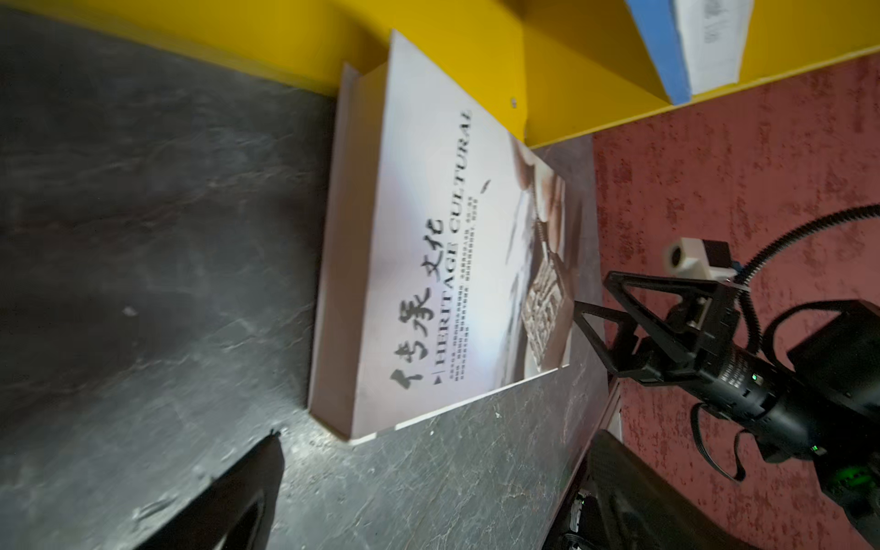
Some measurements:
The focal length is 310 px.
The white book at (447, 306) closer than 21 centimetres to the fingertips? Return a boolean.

True

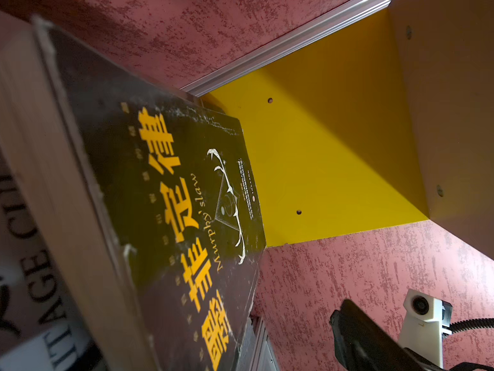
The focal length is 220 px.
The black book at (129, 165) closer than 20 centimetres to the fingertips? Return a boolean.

True

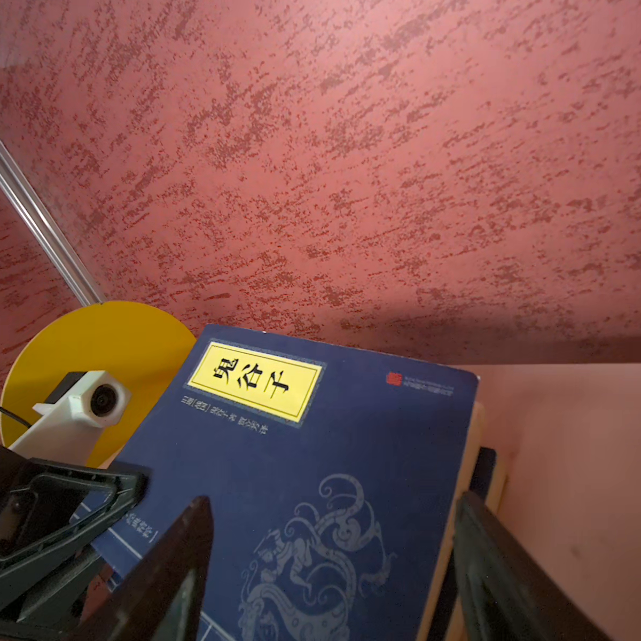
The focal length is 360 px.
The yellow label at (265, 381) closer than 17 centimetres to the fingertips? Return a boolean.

True

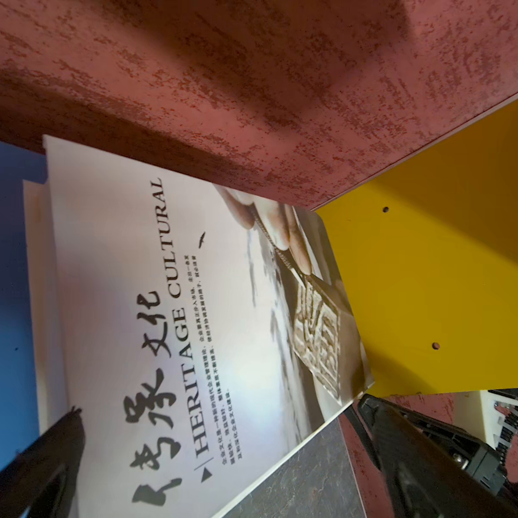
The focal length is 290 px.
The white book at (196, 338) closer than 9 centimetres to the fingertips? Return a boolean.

True

